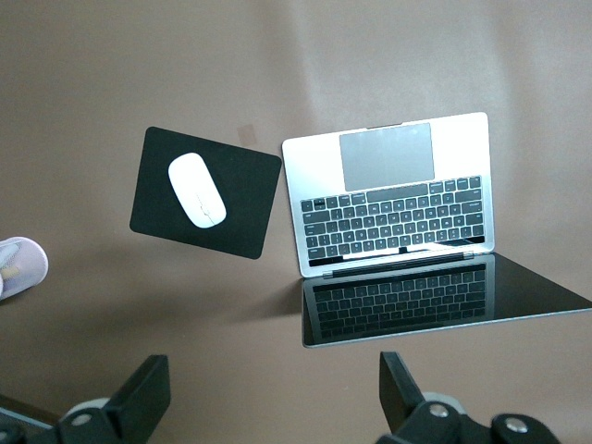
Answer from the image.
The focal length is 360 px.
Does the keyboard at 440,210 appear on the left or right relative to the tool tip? Right
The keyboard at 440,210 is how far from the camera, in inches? Roughly 21.2 inches
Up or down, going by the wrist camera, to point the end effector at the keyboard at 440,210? Up
